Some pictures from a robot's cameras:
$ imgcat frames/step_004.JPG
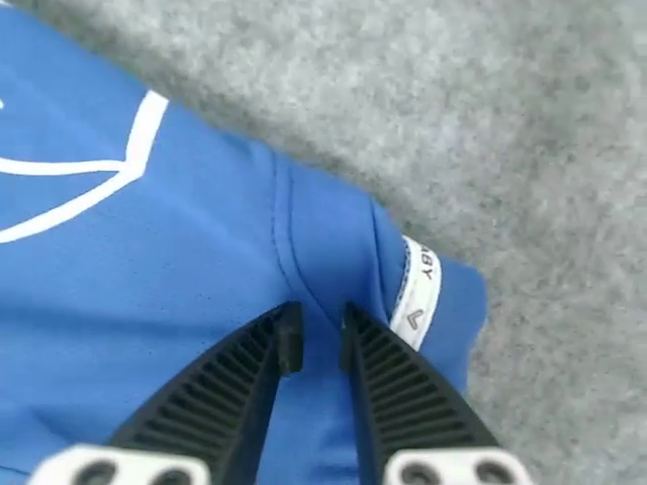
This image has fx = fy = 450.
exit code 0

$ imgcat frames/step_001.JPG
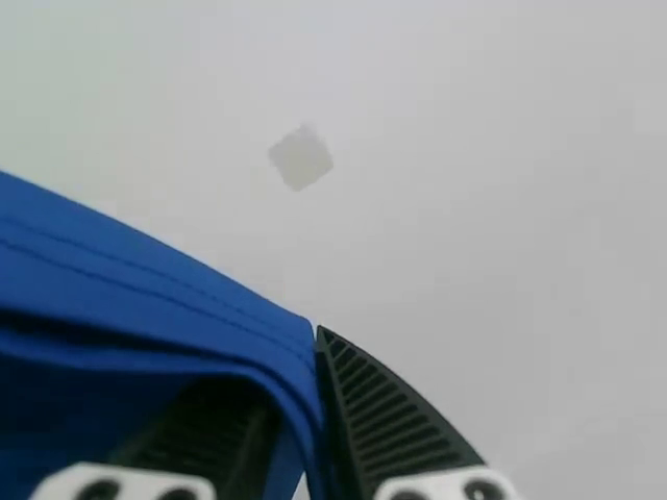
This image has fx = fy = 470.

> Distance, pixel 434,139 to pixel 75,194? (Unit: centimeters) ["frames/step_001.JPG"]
39.9 cm
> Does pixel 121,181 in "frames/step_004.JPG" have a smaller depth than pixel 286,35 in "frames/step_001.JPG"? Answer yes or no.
yes
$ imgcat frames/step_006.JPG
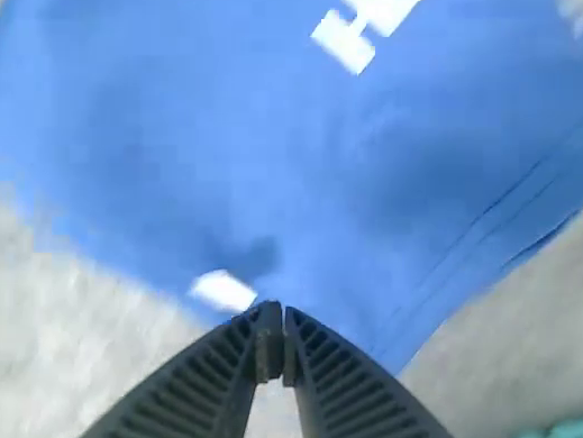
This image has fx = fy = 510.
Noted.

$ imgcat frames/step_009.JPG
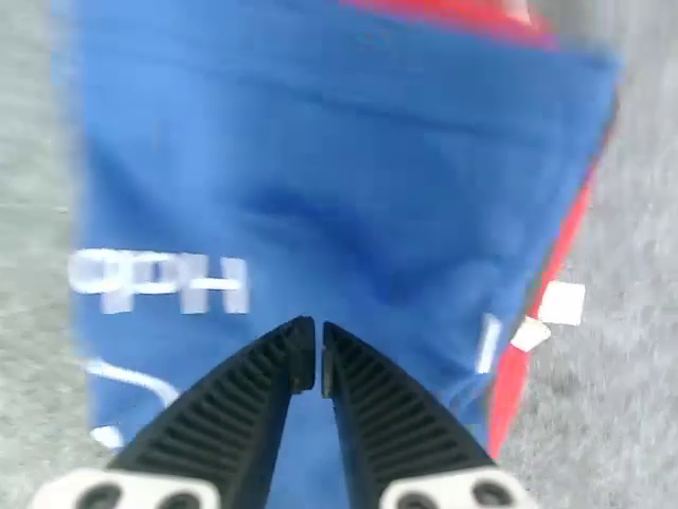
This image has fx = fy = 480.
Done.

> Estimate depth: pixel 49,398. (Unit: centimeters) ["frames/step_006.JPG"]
21.7 cm
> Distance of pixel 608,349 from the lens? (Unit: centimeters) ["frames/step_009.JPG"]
23.4 cm
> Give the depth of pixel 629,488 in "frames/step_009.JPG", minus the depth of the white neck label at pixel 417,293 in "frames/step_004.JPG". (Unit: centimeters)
12.6 cm
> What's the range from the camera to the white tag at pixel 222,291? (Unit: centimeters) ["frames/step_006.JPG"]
20.0 cm
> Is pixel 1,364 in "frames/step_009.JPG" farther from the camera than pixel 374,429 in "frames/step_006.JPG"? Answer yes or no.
yes
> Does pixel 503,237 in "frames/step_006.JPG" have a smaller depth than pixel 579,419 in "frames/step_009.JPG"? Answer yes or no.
yes
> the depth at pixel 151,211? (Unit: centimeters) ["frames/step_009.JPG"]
16.7 cm
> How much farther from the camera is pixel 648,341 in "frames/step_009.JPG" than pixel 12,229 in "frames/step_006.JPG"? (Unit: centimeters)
3.9 cm
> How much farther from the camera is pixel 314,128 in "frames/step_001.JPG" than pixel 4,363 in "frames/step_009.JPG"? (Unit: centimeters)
27.1 cm
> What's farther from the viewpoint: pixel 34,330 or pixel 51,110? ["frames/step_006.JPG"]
pixel 34,330
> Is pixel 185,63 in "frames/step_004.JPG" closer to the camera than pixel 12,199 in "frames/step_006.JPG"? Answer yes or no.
yes
